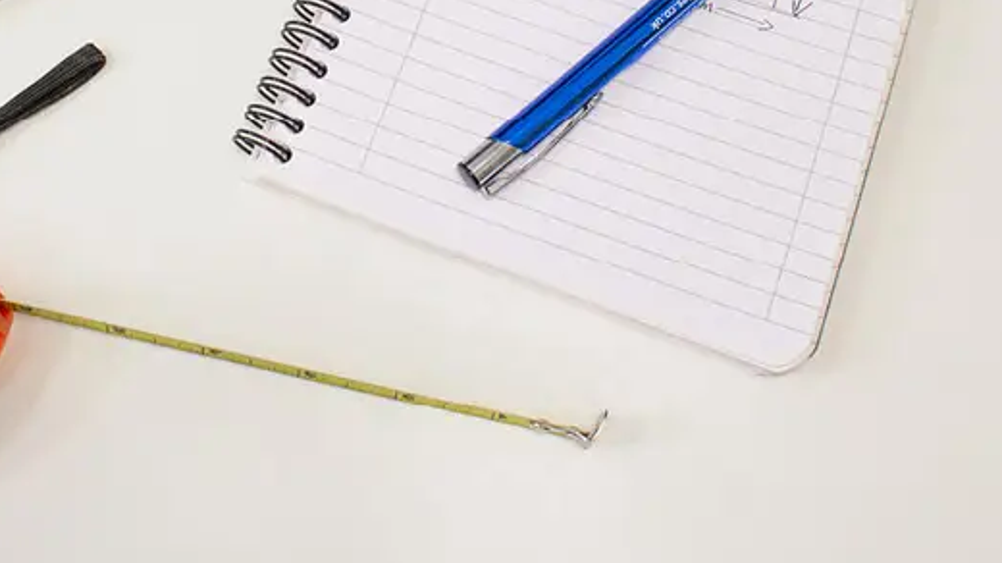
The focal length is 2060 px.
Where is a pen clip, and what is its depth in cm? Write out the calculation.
Pixel: (542, 147)
Endpoints: (486, 193), (604, 93)
Apparent size = √((604 - 486)² + (193 - 93)²) = 155 px
True size ≈ 4.4 cm
Depth = focal length × true size / apparent size = 2060 × 4.4 / 155 = 58.5 cm
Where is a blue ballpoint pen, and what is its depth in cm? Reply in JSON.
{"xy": [632, 43], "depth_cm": 59.0}
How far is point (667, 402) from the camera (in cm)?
57.1
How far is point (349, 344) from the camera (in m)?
0.581
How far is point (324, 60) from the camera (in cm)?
60.6
